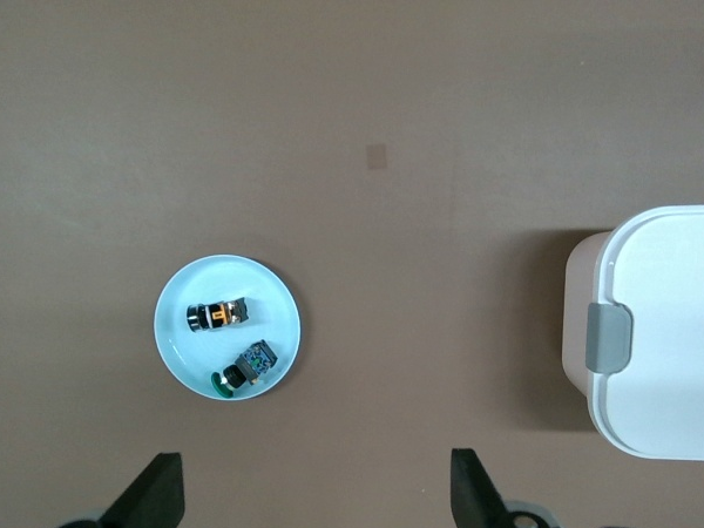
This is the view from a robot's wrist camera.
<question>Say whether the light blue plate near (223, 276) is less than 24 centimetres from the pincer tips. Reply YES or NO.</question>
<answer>NO.</answer>
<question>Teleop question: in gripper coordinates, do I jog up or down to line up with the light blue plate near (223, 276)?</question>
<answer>Up.</answer>
